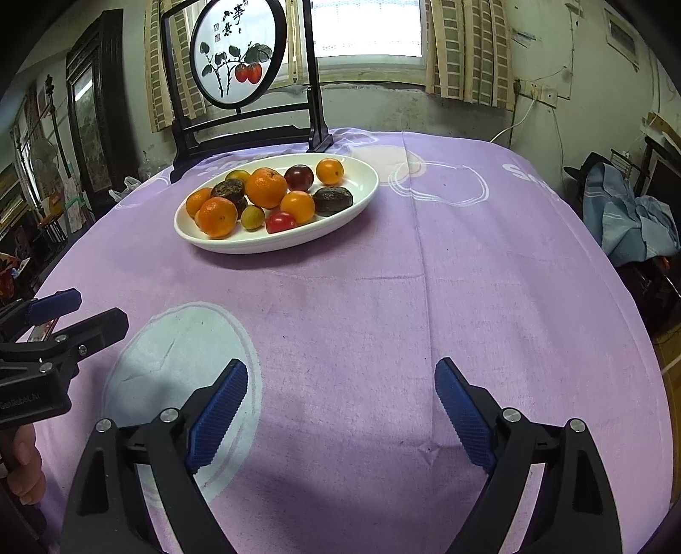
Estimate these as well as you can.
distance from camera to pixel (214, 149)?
~48.9 centimeters

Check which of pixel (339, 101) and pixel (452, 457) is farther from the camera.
pixel (339, 101)

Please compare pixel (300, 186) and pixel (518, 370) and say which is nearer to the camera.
pixel (518, 370)

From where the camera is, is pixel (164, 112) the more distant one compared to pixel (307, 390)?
yes

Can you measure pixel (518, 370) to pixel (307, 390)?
~14.1 centimeters

